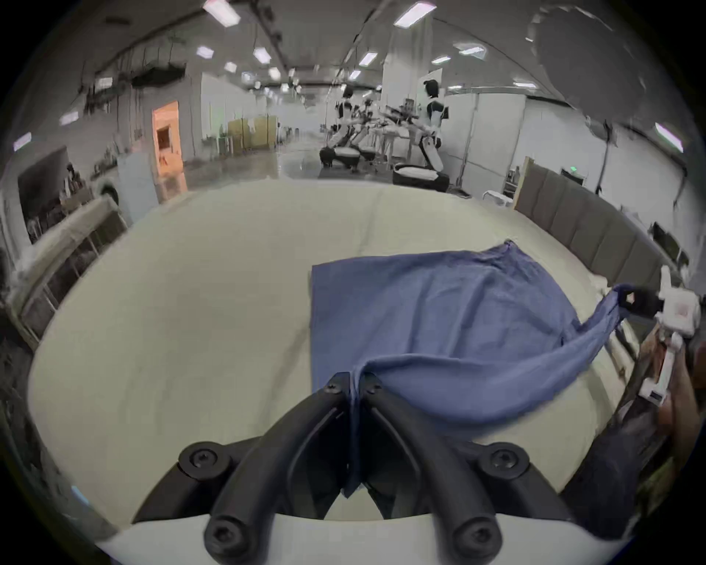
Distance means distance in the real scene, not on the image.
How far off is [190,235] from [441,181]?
2.630m

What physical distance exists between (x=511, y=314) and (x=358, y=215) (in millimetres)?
481

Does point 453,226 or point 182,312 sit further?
point 453,226

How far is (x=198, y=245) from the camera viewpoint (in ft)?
1.342

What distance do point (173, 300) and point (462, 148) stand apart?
3935 mm

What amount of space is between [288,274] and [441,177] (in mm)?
2596

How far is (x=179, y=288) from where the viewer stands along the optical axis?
30.2cm

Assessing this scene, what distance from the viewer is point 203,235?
44.7cm

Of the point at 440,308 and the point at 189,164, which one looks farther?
the point at 189,164

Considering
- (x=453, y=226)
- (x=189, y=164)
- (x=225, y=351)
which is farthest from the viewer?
(x=189, y=164)

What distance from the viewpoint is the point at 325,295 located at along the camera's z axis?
0.324 meters

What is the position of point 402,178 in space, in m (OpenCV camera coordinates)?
(0.591, -1.263, 2.276)

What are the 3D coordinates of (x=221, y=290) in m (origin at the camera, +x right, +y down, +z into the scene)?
(-0.225, 0.013, 0.312)

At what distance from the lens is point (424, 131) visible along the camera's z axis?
72.92 inches

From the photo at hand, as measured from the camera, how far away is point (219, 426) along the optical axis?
0.529ft

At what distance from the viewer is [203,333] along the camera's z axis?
24.6cm

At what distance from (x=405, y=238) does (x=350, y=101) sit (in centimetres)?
357.5

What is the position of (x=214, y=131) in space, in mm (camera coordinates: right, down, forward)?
(-4365, -4788, 4439)

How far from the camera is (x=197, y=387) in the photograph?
0.187 m

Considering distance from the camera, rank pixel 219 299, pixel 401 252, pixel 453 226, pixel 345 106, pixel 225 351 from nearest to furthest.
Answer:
pixel 225 351
pixel 219 299
pixel 401 252
pixel 453 226
pixel 345 106

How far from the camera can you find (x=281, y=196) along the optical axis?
0.684m

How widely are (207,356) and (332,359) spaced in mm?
169

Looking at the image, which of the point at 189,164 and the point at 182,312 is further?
the point at 189,164
